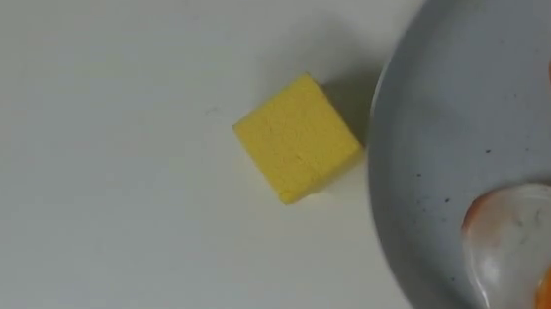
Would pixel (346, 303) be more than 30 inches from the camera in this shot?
No.
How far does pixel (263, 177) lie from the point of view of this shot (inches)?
14.6 inches.
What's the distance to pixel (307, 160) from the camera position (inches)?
13.1 inches.
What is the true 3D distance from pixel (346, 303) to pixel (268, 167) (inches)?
2.7 inches.
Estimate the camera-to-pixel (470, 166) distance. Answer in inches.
13.9 inches.
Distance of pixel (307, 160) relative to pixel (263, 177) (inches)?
1.7 inches.
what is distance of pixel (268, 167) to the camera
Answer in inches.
13.2 inches.
